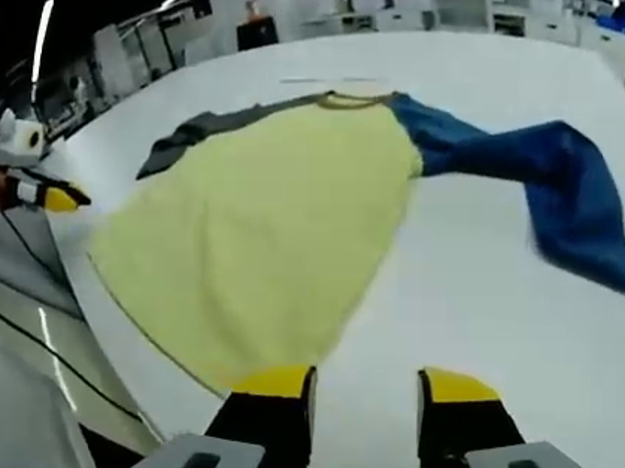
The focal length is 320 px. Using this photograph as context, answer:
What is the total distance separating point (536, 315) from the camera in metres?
0.142

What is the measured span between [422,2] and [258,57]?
163.1 cm

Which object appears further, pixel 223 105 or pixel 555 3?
pixel 555 3

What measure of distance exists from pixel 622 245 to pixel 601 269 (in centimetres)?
3.4

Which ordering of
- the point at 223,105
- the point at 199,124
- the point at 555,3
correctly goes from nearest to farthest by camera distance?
the point at 199,124
the point at 223,105
the point at 555,3

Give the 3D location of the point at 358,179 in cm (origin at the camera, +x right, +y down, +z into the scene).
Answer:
(4.0, -4.7, 27.0)

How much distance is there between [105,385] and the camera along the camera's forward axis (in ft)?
0.825

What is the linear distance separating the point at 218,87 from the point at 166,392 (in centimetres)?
83.8

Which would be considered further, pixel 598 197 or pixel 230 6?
pixel 230 6

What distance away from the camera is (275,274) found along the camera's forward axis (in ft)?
0.726

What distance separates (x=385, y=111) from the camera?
1.249ft

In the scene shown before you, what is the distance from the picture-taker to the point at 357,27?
2.551m

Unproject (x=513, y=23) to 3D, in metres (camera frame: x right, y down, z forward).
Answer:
(1.439, -1.576, 1.601)

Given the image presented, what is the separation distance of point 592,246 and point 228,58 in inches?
58.72

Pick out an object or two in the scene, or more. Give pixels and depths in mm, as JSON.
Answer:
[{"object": "collar", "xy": [355, 102], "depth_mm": 435}]

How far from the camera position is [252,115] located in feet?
1.665

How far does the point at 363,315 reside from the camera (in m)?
0.182

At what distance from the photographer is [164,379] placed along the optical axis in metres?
0.189
